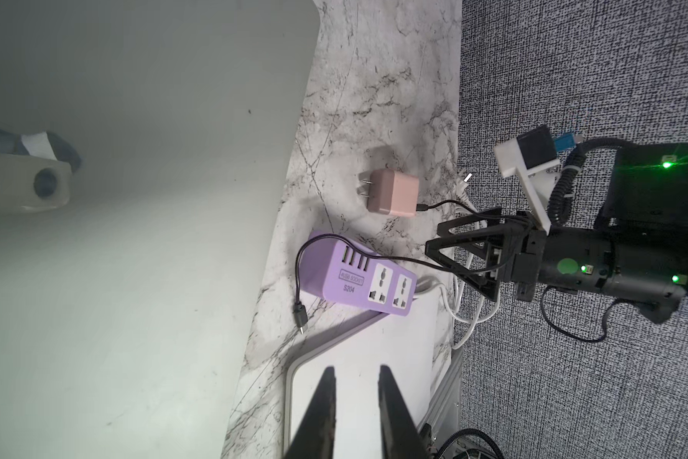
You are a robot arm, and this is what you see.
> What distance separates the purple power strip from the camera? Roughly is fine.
Approximately 0.21 metres.
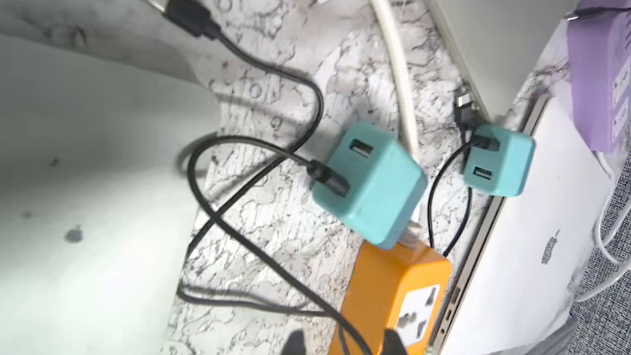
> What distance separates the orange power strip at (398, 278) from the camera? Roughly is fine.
Approximately 0.19 metres.
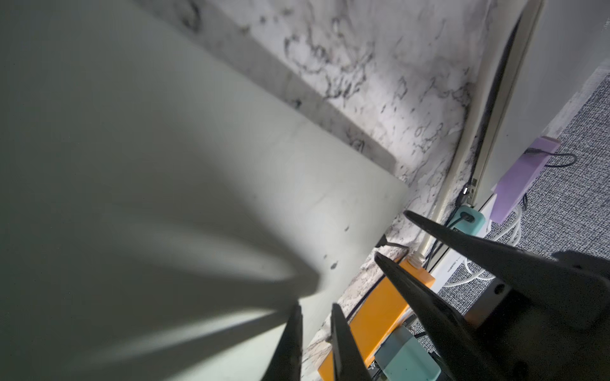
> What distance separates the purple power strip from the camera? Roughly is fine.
Approximately 0.31 metres.
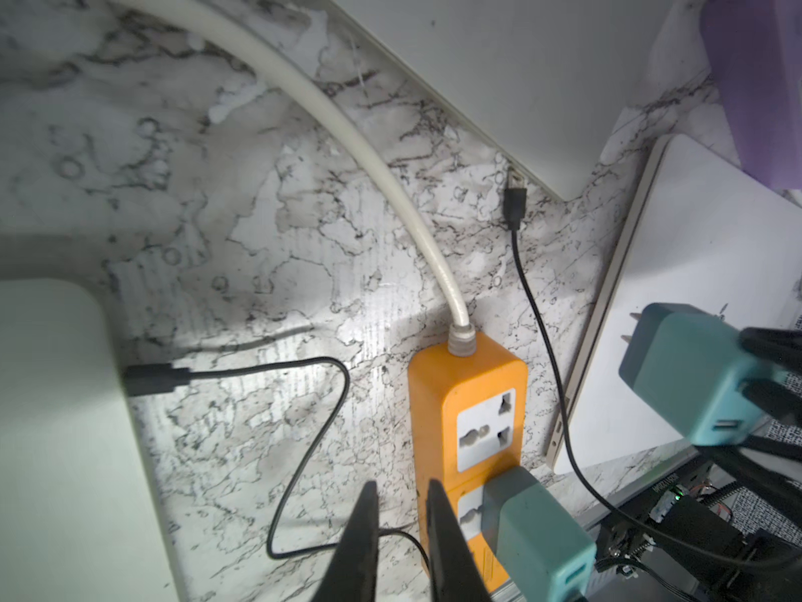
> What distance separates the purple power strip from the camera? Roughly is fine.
Approximately 0.17 metres.
